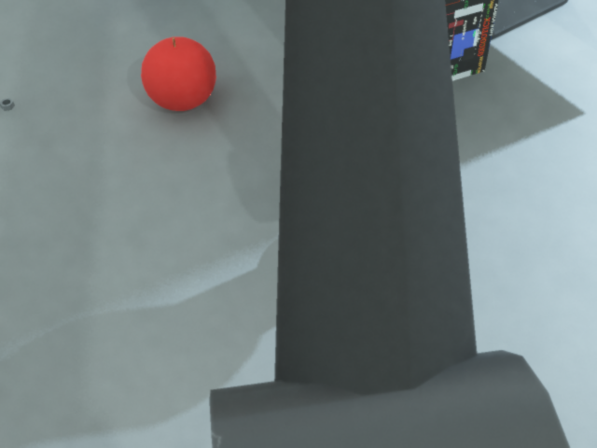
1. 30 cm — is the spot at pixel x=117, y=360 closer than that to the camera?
No.
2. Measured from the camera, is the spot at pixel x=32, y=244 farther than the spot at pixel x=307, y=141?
Yes.
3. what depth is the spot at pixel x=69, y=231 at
About 81.0 cm.
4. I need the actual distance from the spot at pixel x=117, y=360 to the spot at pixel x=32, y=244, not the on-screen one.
About 16.2 cm.
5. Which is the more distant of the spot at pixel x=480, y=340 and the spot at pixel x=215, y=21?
The spot at pixel x=215, y=21.
